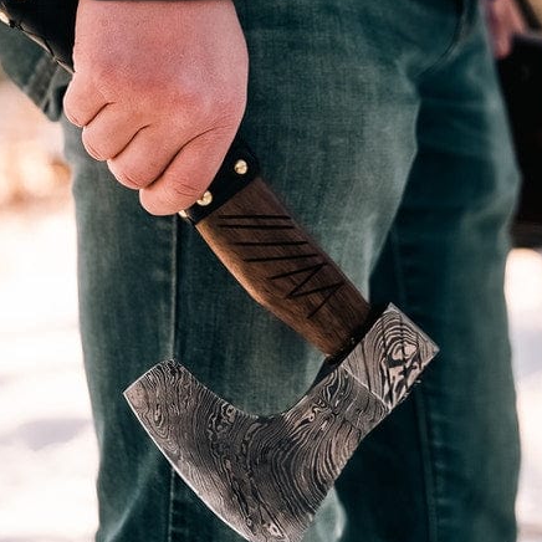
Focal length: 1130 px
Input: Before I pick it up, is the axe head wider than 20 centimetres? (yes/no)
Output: No.
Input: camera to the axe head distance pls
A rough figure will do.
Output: ~61 centimetres.
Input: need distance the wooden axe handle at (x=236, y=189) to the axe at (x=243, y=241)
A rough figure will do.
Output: ~3 centimetres.
